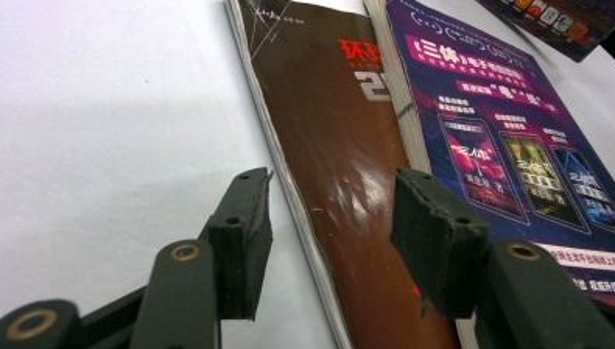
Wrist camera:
Need to know if the brown magazine seen at (341, 162) is further from the camera than the purple magazine seen at (489, 139).
Answer:
No.
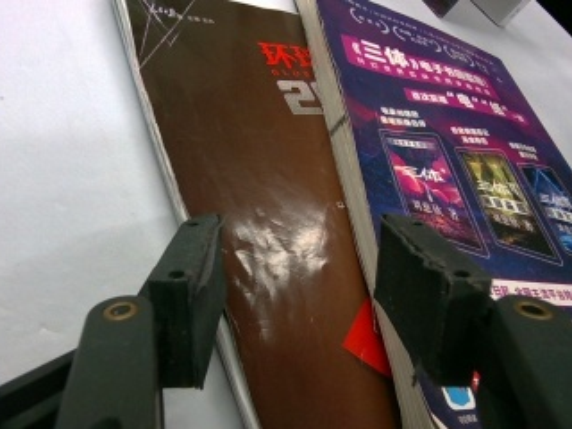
Need to know if the spot at pixel (456, 99) is further from the camera than the brown magazine seen at (267, 206).
Answer:
Yes.
